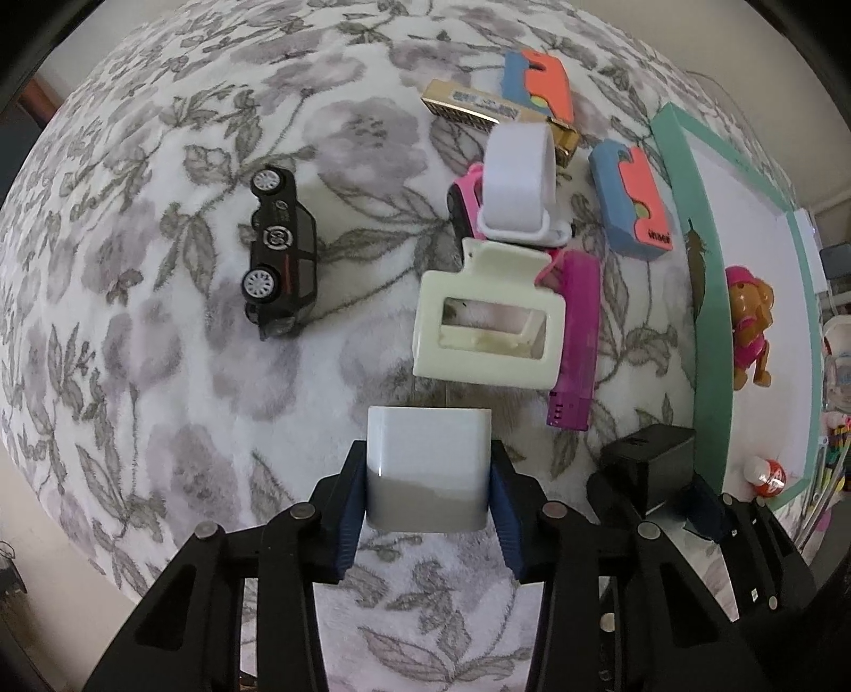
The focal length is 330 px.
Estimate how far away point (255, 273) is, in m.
0.098
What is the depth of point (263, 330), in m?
0.108
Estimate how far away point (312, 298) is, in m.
0.113
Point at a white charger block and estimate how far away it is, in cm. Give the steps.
Pixel: (426, 457)
Edge pixels: (367, 468), (489, 471)
Size in the image = sqrt((489 - 367)**2 + (471 - 468)**2) = 122 px
Actual size ~ 4.0 cm
Distance = focal length * actual size / size in the image = 330 * 4.0 / 122 = 10.8 cm
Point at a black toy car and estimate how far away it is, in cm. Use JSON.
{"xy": [279, 282], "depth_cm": 10.1}
